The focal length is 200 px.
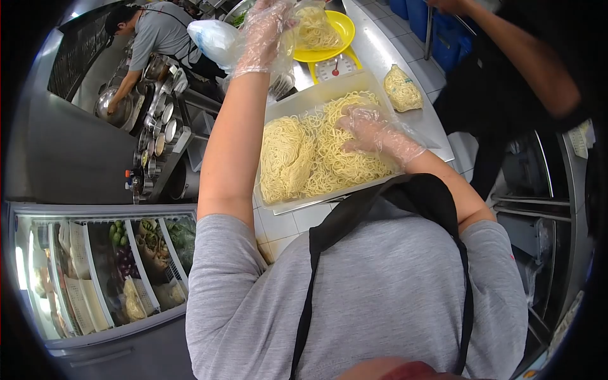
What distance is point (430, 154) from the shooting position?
0.858 ft

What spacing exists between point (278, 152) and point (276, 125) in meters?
0.067

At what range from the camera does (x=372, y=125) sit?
12.61 inches

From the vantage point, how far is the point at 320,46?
1.015 ft

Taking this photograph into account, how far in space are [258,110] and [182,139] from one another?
0.744 meters

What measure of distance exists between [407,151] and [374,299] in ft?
0.747

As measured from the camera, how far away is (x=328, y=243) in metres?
0.193

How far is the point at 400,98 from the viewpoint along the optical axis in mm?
348

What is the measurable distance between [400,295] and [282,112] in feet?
1.594

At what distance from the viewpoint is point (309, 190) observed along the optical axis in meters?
0.475

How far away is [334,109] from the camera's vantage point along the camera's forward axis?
0.429 metres

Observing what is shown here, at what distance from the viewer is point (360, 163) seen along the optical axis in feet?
1.258

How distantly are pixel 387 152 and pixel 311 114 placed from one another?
0.859ft

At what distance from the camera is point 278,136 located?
429 millimetres

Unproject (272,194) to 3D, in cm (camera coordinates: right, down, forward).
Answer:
(-7.2, 0.3, 44.4)

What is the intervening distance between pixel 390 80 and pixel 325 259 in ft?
1.316

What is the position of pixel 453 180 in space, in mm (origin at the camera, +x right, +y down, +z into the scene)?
(230, -19, 233)

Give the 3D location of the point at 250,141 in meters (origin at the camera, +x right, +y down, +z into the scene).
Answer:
(-0.066, -0.064, 0.233)
